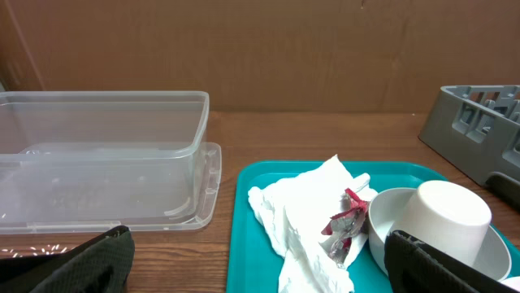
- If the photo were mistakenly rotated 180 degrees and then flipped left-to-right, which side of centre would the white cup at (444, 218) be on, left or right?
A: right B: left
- A: right
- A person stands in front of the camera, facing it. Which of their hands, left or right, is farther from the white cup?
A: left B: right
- B: right
